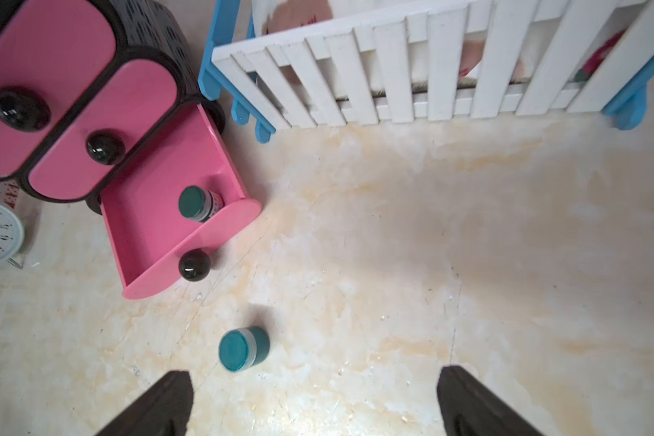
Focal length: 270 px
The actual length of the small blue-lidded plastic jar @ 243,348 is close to 4.5 cm.
